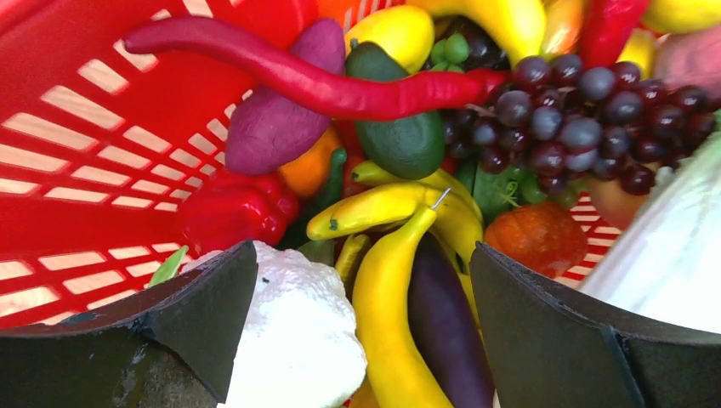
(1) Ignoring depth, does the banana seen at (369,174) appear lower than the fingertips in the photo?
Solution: no
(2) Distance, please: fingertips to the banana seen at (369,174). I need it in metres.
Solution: 0.131 metres
